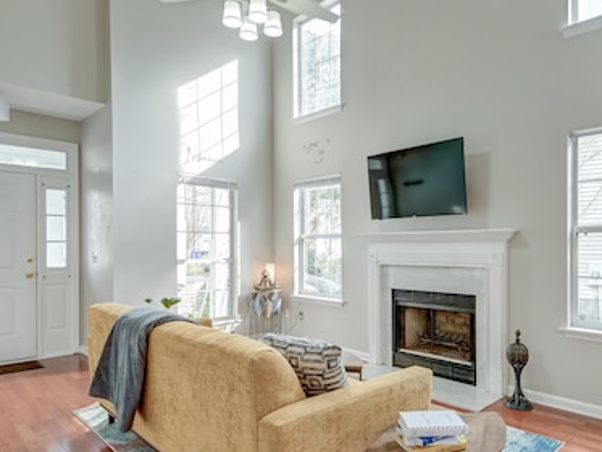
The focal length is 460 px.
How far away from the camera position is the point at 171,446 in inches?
99.2

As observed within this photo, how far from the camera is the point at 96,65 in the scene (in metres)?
5.20

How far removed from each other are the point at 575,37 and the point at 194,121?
3998mm

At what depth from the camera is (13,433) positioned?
340 cm

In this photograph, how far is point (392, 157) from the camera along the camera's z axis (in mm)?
4484

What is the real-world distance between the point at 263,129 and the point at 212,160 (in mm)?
857

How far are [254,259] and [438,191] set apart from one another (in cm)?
276

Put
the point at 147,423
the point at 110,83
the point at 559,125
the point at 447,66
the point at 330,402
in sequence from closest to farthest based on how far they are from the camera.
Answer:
the point at 330,402, the point at 147,423, the point at 559,125, the point at 447,66, the point at 110,83

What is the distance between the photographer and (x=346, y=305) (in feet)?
16.9

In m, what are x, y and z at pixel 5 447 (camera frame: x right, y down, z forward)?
(-1.88, 1.44, 3.16)

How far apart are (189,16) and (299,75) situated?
1.38 m

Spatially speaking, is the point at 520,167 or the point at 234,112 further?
the point at 234,112

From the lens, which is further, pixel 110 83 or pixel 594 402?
pixel 110 83

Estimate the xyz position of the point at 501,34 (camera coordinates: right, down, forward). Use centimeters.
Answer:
(169, -161, 376)

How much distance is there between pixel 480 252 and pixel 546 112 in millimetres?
1246

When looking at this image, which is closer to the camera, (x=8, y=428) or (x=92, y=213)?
(x=8, y=428)

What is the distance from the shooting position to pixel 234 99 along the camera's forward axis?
5.93m

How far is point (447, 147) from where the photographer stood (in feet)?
13.2

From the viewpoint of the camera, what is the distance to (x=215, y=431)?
2097 millimetres

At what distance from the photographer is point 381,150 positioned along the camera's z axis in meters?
4.75

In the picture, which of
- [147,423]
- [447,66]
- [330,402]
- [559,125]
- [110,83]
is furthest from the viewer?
[110,83]

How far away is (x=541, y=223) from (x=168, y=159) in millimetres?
3938

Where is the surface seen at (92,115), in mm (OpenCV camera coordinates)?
(-2287, -1225, 5537)
